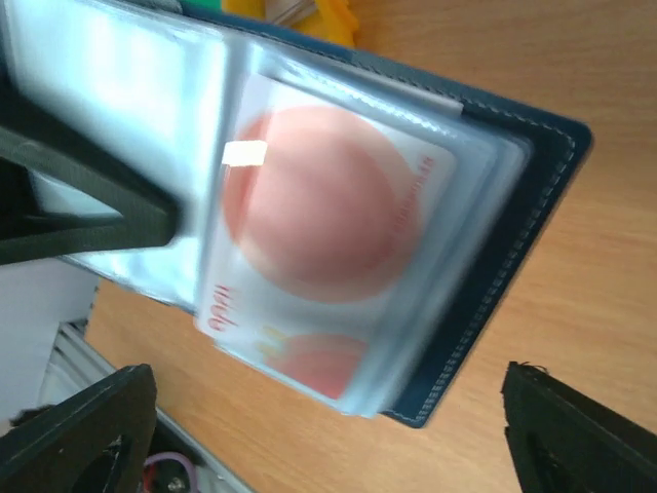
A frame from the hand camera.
I want to know how far the surface at (72,249) is from the pale credit card at (308,221). Reply in plain English.

The Euclidean distance from the surface at (72,249) to the pale credit card at (308,221) measures 0.080 m.

How far is the yellow bin at (331,14) from me, looking through this camera? Reply in plain English.

Looking through the camera, the yellow bin at (331,14) is about 0.355 m away.

Measure how far the surface at (430,466) and the yellow bin at (331,14) are from each other. Reply in plain English.

Between the surface at (430,466) and the yellow bin at (331,14), the distance is 0.381 m.

Depth check: which is nearer the camera, the surface at (430,466) or the card holder at (513,205)? Reply in plain English.

Of the two, the surface at (430,466) and the card holder at (513,205), the one nearest the camera is the card holder at (513,205).

what is distance of the pale credit card at (308,221) to the camera
Reply in plain English.

The pale credit card at (308,221) appears at a camera distance of 0.102 m.

